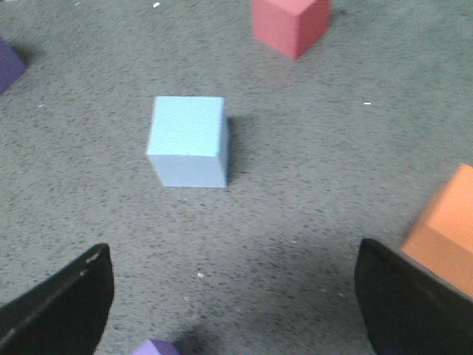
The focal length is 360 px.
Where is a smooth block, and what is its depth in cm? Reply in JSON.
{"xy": [188, 144], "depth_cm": 29.3}
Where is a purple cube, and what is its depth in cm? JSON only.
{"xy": [12, 66], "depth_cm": 41.5}
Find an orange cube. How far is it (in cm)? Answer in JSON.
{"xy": [439, 242], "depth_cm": 25.1}
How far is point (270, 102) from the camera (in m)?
0.38
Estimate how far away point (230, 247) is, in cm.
31.3
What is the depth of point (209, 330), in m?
0.28
